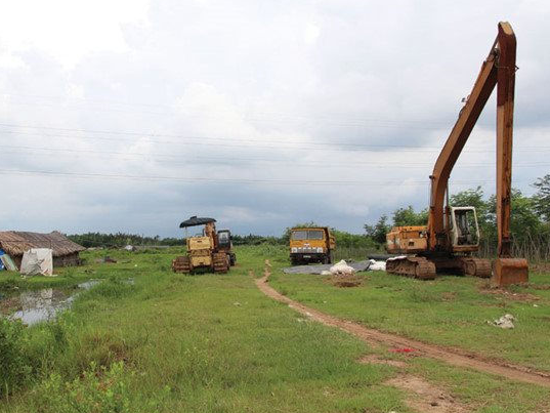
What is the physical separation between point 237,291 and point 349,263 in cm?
1404

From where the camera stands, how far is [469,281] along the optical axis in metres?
19.2

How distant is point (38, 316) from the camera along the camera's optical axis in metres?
16.0

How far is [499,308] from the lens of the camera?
1261 cm

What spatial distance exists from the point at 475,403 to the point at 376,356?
2.33m

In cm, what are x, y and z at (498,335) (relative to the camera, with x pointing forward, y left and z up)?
(940, -397, -230)

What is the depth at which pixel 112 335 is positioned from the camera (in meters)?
8.26

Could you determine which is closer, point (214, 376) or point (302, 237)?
point (214, 376)

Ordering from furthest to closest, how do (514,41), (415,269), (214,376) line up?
(415,269) → (514,41) → (214,376)

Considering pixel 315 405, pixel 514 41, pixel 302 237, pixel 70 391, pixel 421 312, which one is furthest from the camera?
pixel 302 237

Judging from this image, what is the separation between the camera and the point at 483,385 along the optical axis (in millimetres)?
6277

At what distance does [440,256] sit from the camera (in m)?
21.8

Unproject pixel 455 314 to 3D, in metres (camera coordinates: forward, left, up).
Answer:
(11.83, -4.05, -2.42)

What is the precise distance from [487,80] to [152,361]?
1466cm

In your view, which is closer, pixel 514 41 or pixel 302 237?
pixel 514 41

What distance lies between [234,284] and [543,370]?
49.0ft

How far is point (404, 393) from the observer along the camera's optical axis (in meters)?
6.00

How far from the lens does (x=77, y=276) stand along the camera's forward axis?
30.7m

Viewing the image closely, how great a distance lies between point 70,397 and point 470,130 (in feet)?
58.1

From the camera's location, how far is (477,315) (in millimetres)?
11736

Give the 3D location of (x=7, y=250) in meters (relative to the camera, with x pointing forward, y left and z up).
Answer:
(36.23, 19.20, -3.17)

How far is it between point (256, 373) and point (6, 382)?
329cm

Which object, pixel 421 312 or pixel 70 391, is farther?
pixel 421 312
